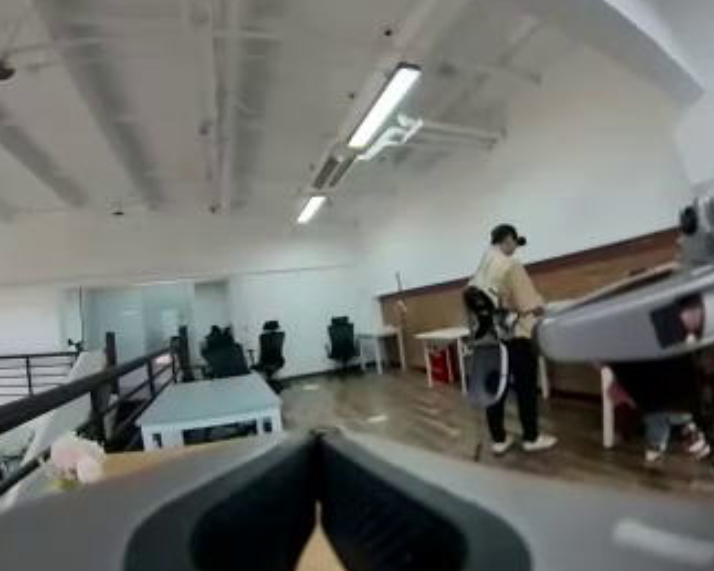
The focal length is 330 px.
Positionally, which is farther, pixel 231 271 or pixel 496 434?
pixel 231 271

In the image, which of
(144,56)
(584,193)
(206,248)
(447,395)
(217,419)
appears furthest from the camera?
(206,248)

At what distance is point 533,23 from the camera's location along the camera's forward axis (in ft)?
7.153

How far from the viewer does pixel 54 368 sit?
4.636 meters

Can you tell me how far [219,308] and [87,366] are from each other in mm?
2659

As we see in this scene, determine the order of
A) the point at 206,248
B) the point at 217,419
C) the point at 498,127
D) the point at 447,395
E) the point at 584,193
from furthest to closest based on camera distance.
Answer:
the point at 206,248 → the point at 447,395 → the point at 498,127 → the point at 584,193 → the point at 217,419

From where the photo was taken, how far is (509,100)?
3177mm

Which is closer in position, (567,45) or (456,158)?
(567,45)

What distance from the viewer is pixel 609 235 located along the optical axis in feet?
8.309

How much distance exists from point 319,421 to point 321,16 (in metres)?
3.947

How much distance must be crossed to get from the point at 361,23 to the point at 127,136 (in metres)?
3.029

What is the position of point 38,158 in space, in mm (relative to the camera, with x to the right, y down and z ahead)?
(-4199, -1692, 3080)

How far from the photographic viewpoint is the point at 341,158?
3.437 meters

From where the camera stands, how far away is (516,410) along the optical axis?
310.1 centimetres

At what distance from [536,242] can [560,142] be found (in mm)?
988

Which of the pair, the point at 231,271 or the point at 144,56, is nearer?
the point at 144,56

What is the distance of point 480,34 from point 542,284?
2.371 metres

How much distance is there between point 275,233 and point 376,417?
3869 millimetres

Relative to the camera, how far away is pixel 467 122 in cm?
368.0

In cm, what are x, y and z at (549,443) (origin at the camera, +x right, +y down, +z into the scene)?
(144.6, 116.9, 225.4)

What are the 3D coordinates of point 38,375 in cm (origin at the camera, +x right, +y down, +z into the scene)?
(-578.0, 177.1, 444.6)

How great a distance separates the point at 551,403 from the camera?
3.094 meters

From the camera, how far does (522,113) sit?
3.076m
